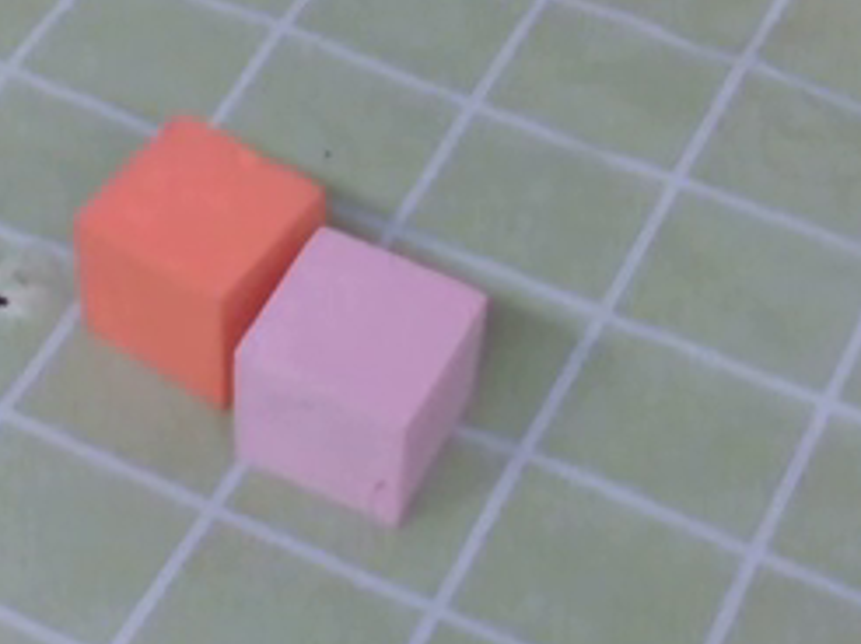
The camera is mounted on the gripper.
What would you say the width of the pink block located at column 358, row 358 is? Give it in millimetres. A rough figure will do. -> 44
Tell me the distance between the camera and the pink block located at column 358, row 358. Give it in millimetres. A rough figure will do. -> 388
